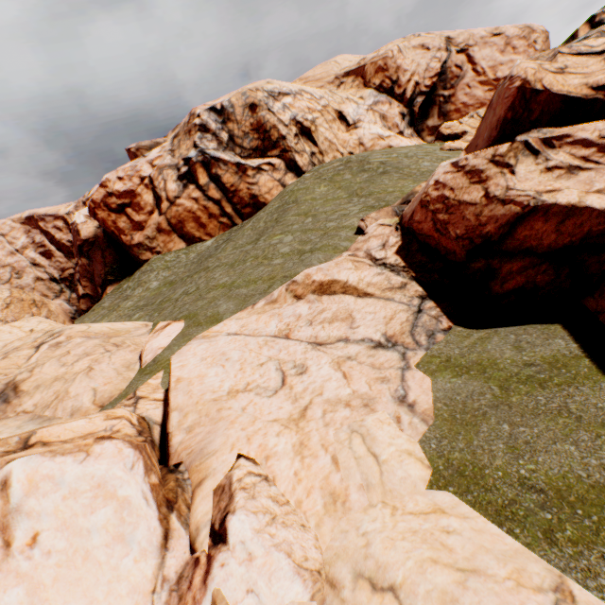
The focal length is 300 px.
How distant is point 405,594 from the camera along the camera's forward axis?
3916mm

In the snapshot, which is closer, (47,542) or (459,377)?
(47,542)

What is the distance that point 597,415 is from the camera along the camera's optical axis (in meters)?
5.29

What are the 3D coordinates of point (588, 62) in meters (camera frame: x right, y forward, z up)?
(9.66, 10.22, 8.10)

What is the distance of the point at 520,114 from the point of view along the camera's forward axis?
988 cm

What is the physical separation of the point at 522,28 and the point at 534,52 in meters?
4.02

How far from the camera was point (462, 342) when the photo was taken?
8.62 metres

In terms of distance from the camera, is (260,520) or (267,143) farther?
(267,143)

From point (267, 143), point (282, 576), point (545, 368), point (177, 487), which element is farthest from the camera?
point (267, 143)

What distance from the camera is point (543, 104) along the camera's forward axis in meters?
9.57

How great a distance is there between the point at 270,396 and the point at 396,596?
4622 millimetres

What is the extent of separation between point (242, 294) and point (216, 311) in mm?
1476

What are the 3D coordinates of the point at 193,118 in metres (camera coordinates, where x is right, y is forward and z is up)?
(-12.81, 35.50, 21.58)

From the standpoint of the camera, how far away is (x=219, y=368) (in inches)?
342

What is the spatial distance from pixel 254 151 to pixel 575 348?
35.8 metres

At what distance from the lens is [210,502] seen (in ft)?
17.6

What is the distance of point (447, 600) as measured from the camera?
3686 mm

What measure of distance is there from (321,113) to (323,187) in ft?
52.5

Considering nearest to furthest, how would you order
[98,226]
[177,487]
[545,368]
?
[177,487], [545,368], [98,226]

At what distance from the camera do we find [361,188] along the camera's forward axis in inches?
957

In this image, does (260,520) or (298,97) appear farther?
(298,97)

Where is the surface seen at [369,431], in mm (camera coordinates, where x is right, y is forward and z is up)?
(1454, 6602, -2816)

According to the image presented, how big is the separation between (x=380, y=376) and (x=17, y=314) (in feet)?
114
